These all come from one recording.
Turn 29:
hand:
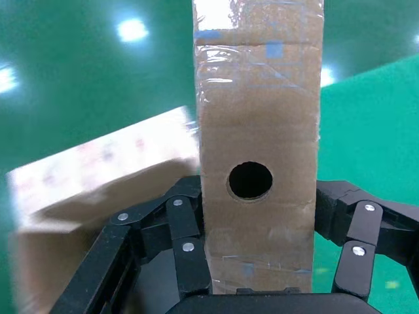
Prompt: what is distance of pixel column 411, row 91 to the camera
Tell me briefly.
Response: Somewhere near 65.3 cm.

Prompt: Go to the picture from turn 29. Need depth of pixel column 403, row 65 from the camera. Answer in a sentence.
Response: I'd say 67.5 cm.

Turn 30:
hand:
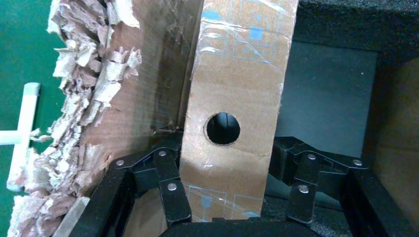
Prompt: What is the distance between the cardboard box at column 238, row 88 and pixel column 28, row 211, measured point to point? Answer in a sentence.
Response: I get 10.9 cm.

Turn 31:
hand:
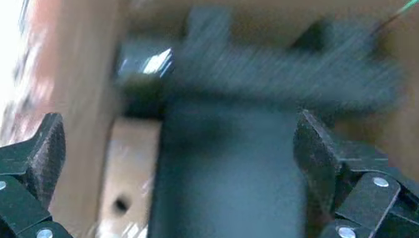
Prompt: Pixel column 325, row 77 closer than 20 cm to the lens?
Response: no

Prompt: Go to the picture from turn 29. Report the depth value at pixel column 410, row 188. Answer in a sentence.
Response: That's 60.3 cm.

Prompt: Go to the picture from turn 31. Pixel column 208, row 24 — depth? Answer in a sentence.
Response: The camera is 33.8 cm from pixel column 208, row 24.

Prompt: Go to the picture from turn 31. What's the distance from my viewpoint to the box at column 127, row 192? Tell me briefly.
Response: 37.9 cm or so.

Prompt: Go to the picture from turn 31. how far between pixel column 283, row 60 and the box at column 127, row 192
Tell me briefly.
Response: Around 20.5 cm, point to point.

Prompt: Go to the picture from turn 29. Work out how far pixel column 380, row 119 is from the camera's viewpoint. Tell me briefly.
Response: Looks like 64.4 cm.

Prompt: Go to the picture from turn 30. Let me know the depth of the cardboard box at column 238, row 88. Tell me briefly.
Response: 12.1 cm.

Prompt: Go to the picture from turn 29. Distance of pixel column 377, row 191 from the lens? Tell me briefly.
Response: 60.7 cm, roughly.

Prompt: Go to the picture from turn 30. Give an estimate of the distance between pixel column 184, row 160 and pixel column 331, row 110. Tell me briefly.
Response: 24.7 cm

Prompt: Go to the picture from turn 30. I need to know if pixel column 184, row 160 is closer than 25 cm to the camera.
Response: yes

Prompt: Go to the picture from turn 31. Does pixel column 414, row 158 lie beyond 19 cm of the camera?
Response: yes

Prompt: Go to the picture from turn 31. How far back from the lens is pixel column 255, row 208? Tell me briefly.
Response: Depth: 42.2 cm.

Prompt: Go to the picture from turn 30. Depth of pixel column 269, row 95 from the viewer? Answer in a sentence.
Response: That's 12.0 cm.

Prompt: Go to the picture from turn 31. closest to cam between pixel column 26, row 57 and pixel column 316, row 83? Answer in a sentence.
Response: Pixel column 26, row 57 is closer.

